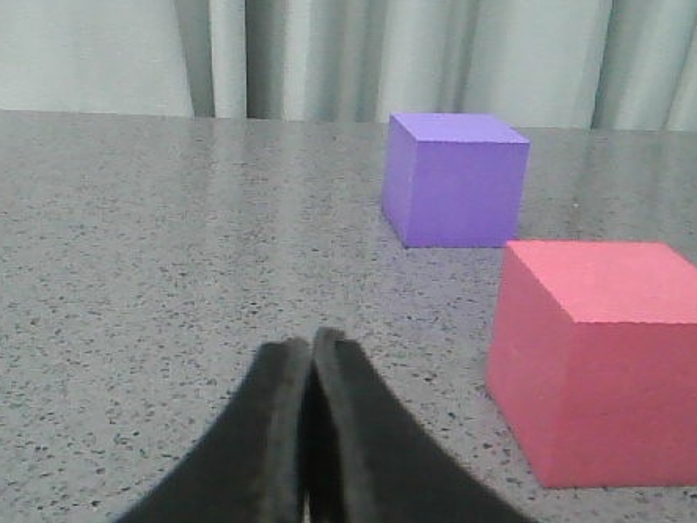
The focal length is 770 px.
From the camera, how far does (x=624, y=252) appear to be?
27.6cm

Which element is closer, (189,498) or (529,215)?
(189,498)

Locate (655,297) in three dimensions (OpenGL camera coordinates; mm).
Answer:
(93, -11, -243)

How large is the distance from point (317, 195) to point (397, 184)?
67mm

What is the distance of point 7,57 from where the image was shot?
60.1 centimetres

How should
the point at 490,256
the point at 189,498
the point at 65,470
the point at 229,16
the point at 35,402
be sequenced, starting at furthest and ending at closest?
the point at 229,16
the point at 490,256
the point at 35,402
the point at 65,470
the point at 189,498

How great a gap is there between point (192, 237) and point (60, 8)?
30.0 centimetres

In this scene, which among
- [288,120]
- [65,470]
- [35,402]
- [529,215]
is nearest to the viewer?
[65,470]

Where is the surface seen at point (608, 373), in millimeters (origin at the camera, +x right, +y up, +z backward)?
(76, -32, -234)

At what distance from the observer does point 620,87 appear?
69.9cm

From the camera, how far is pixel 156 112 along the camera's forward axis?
24.98 inches

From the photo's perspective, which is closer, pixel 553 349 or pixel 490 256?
pixel 553 349

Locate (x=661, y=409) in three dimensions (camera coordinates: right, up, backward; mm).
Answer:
(94, -44, -242)

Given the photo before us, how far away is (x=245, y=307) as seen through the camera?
34.0 cm

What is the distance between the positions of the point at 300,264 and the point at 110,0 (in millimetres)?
337

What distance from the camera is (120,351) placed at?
0.299m

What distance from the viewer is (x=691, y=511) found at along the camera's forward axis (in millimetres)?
246

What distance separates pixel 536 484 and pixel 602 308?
60 mm

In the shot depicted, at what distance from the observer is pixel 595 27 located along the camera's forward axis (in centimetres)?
65.7

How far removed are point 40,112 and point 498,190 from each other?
1.304ft

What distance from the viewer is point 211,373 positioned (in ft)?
0.953
